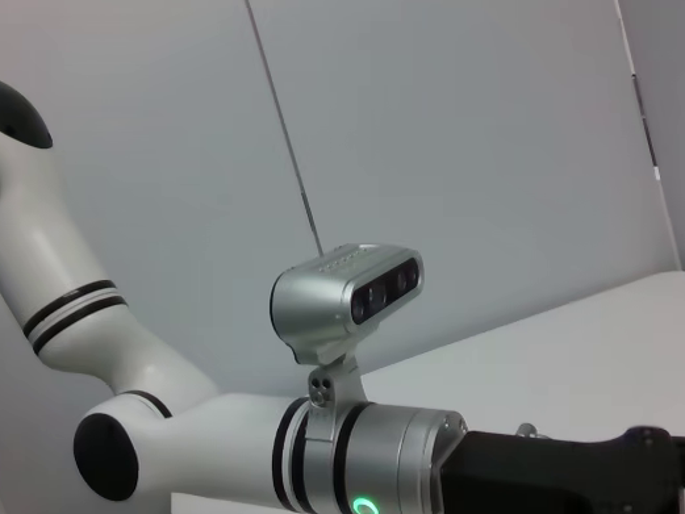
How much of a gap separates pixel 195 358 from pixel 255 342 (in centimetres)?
7.0

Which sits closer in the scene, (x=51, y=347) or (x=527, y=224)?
(x=51, y=347)

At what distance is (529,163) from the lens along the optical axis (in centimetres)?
93.7

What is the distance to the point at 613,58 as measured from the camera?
93.3cm

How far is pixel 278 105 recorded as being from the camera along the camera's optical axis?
2.883 feet

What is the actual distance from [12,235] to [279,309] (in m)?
0.197

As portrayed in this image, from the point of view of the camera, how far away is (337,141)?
2.939 feet

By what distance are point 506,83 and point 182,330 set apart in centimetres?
46.6

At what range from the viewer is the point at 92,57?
835mm

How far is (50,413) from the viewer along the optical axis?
87.2cm

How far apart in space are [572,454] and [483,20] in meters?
0.644

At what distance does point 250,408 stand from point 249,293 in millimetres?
463

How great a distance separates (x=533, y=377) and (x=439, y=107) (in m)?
0.327

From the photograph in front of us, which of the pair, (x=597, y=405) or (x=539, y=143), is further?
(x=539, y=143)

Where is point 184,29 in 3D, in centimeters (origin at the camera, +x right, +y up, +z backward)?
(-16.9, 24.4, -84.8)

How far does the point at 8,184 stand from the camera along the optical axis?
0.515 meters

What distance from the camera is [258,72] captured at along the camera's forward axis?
86.9 centimetres

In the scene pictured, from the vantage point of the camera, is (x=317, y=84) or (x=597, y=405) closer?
(x=597, y=405)

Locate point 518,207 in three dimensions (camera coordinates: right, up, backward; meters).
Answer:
(0.207, 0.059, -0.942)

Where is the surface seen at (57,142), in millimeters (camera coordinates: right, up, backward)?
(-302, 121, -840)

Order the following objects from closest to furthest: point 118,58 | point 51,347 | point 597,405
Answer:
point 51,347
point 597,405
point 118,58

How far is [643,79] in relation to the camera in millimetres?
929

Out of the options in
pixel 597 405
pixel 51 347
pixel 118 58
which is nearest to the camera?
pixel 51 347
